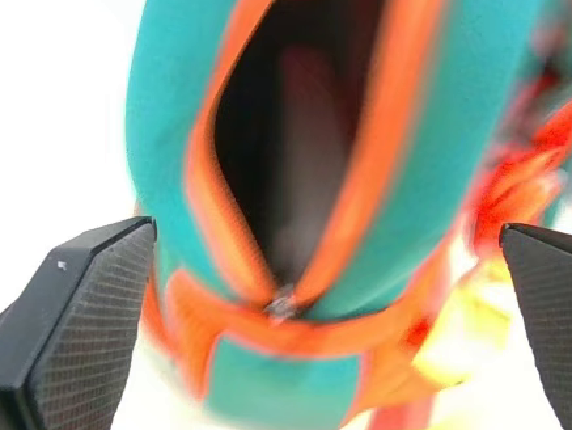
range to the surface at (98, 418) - 7.6 cm
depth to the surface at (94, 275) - 7.3 cm
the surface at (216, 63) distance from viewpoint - 9.2 cm
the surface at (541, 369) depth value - 9.0 cm
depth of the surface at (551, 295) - 8.7 cm
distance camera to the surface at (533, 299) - 9.4 cm
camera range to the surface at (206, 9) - 8.6 cm
